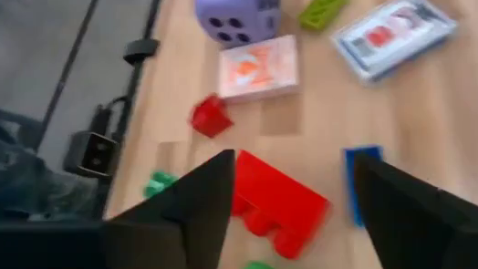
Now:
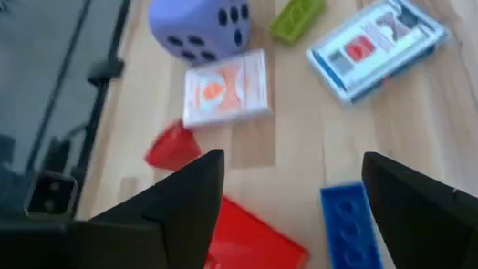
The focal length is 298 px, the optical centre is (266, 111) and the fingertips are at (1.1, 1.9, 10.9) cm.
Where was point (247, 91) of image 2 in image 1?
[279, 70]
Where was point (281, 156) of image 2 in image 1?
[307, 126]
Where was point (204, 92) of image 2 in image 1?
[239, 69]
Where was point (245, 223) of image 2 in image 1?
[278, 177]
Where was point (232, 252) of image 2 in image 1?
[264, 201]
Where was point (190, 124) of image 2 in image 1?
[225, 96]
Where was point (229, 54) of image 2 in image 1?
[262, 37]
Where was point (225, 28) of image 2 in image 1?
[262, 14]
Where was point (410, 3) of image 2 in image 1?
[425, 0]
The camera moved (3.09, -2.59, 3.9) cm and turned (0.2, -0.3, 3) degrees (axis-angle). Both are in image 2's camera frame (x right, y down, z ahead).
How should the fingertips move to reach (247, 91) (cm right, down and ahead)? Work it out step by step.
In image 1: (279, 70)
Lens distortion: small
Corrected for the turn = (279, 70) rotated by (-0.2, 0.3, -3) degrees = (278, 70)
Disparity in x = 278 − 247 = 31 px
Pixels from centre = 278 − 266 = 12 px
Depth = (focal length × move right − pixels from centre × move ahead) ÷ disparity = (298 × 3.09 − 12 × 3.9) ÷ 31 = (920.82 − 46.8) ÷ 31 = 874.02 ÷ 31 = 28.2 cm
Right of the camera = (x − centre x) × depth ÷ focal length = (247 − 266) × 28.2 ÷ 298 = -1.8 cm
Down from the camera = (y − centre y) × depth ÷ focal length = (91 − 111) × 28.2 ÷ 298 = -1.9 cm
Offset = (right, down, depth) − fingertips = (-1.8, -1.9, 28.2) − (1.1, 1.9, 10.9) = (-2.9, -3.8, 17.3) cm
Would closing now pinch that exact spot? no
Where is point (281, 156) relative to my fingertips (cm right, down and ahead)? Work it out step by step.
In image 1: (307, 126)
Lens distortion: small
Corrected for the turn = (307, 126) rotated by (-0.2, 0.3, -3) degrees = (309, 125)
Disparity in y = 125 − 156 = -31 px
Pixels from centre = 125 − 111 = 14 px
Depth = (focal length × move down − pixels from centre × move ahead) ÷ disparity = (298 × (-2.59) − 14 × 3.9) ÷ (-31) = (-771.82 − 54.6) ÷ (-31) = -826.42 ÷ (-31) = 26.7 cm
Right of the camera = (x − centre x) × depth ÷ focal length = (281 − 266) × 26.7 ÷ 298 = 1.3 cm
Down from the camera = (y − centre y) × depth ÷ focal length = (156 − 111) × 26.7 ÷ 298 = 4.0 cm
Offset = (right, down, depth) − fingertips = (1.3, 4.0, 26.7) − (1.1, 1.9, 10.9) = (0.2, 2.1, 15.8) cm
Would closing now pinch that exact spot? no
